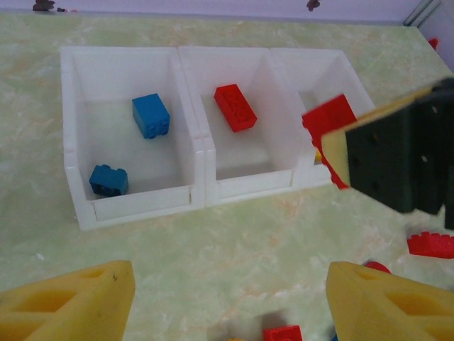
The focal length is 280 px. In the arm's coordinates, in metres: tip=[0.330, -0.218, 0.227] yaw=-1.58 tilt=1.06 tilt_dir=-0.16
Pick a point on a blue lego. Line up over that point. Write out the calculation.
Blue lego: pixel (150, 114)
Where the gripper would land: (174, 304)
Error right in the picture ≈ -0.053 m
Error up in the picture ≈ 0.197 m
Picture right, in the arm's axes = (cos(yaw), sin(yaw)) = (cos(-1.58), sin(-1.58)) = (-0.009, -1.000)
Picture up, in the arm's axes = (-sin(yaw), cos(yaw)) = (1.000, -0.009)
Move = error right × picture right + error up × picture up = -0.053 × (-0.009, -1.000) + 0.197 × (1.000, -0.009) = (0.197, 0.051) m
Target = tip + move = (0.330, -0.218) + (0.197, 0.051) = (0.527, -0.167) m
Length of the move = √(0.197² + 0.051²) = 0.203 m
Lined up to begin with (within 0.02 m)? 0.203 ≥ 0.02, so no
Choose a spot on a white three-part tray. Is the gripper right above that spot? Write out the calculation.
White three-part tray: pixel (201, 166)
Where the gripper would land: (174, 304)
Error right in the picture ≈ 0.007 m
Error up in the picture ≈ 0.118 m
Picture right, in the arm's axes = (cos(yaw), sin(yaw)) = (cos(-1.58), sin(-1.58)) = (-0.009, -1.000)
Picture up, in the arm's axes = (-sin(yaw), cos(yaw)) = (1.000, -0.009)
Move = error right × picture right + error up × picture up = 0.007 × (-0.009, -1.000) + 0.118 × (1.000, -0.009) = (0.118, -0.008) m
Target = tip + move = (0.330, -0.218) + (0.118, -0.008) = (0.448, -0.226) m
Length of the move = √(0.118² + (-0.008)²) = 0.118 m
Lined up (within 0.02 m)? 0.118 ≥ 0.02, so no
